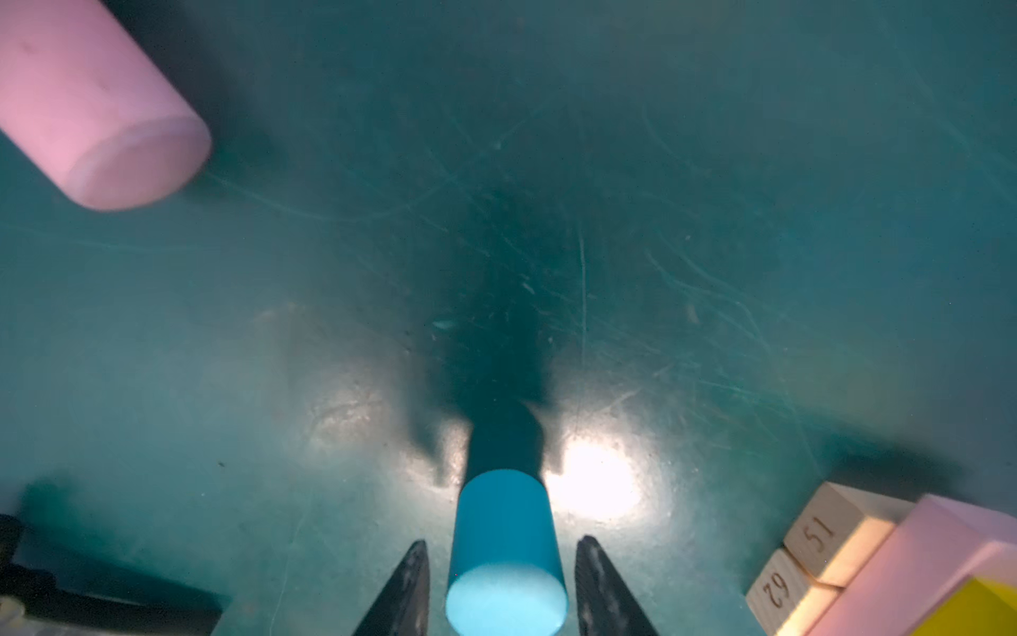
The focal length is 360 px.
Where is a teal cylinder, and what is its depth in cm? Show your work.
Pixel: (506, 597)
Endpoints: (452, 552), (558, 552)
Size in pixels = 558 − 452 = 106 px
Physical size ≈ 2.7 cm
Distance from the camera = focal length × physical size ÷ size in pixels = 360 × 2.7 ÷ 106 = 9.2 cm
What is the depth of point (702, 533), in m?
0.118
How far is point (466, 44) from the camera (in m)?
0.073
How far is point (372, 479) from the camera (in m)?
0.110
